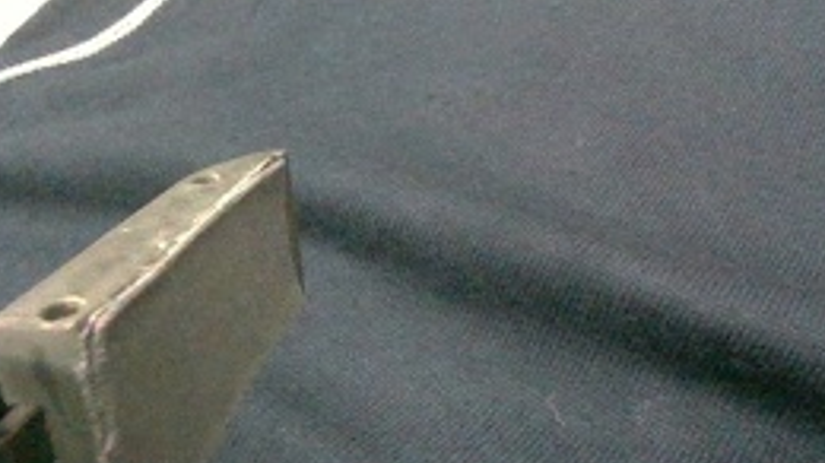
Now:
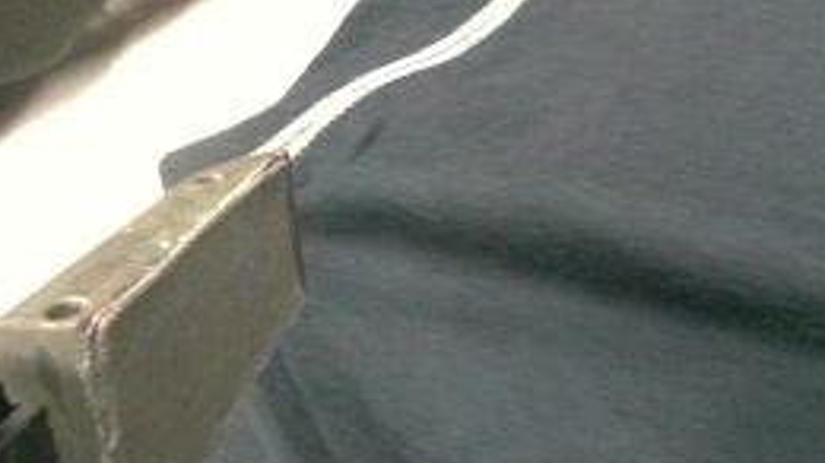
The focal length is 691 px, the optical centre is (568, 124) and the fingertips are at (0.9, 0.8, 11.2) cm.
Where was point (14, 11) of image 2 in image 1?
out of view
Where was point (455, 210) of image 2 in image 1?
[40, 171]
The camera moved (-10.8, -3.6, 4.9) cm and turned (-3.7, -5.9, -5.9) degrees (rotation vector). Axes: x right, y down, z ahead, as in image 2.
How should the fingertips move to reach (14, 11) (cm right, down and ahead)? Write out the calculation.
Same point in image 1: out of view, so can't triangulate
Depth ≈ 19.4 cm
Right of the camera = (x − centre x) × depth / focal length = (14 − 568) × 19.4 / 691 = -15.6 cm
Down from the camera = (y − centre y) × depth / focal length = (11 − 124) × 19.4 / 691 = -3.2 cm
From the fingertips = (right, down, depth) − fingertips = (-15.6, -3.2, 19.4) − (0.9, 0.8, 11.2) = (-16.5, -4.0, 8.2) cm
If I closed now, would that point be between the fingertips? no
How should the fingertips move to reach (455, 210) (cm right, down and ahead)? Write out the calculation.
Same point in image 1: (40, 171)
Lens distortion: small
With the camera's turn undone = (40, 171) rotated by (3.7, 5.9, 5.9) degrees = (145, 77)
Shift in x = 145 − 455 = -310 px
Pixels from centre = 145 − 568 = -423 px
Depth = (focal length × move right − pixels from centre × move ahead) / shift = (691 × (-10.8) − (-423) × 4.9) / (-310) = (-7462.8 − (-2072.7)) / (-310) = -5390.1 / (-310) = 17.4 cm
Right of the camera = (x − centre x) × depth / focal length = (455 − 568) × 17.4 / 691 = -2.8 cm
Down from the camera = (y − centre y) × depth / focal length = (210 − 124) × 17.4 / 691 = 2.2 cm
From the fingertips = (right, down, depth) − fingertips = (-2.8, 2.2, 17.4) − (0.9, 0.8, 11.2) = (-3.7, 1.4, 6.2) cm
If I closed now, would that point be between the fingertips? no
